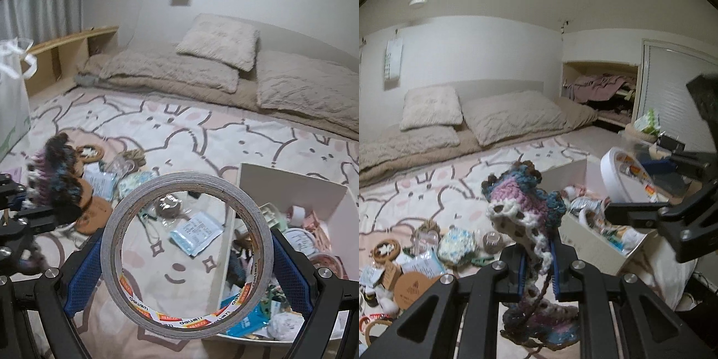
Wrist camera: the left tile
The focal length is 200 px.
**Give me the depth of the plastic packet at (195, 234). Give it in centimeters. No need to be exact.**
Around 38 cm.

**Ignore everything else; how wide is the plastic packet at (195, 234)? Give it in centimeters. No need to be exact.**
Maybe 6 cm.

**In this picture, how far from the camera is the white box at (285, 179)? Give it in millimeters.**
I'd say 379 mm.

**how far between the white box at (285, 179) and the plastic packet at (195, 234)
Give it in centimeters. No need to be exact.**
Best guess: 21 cm.

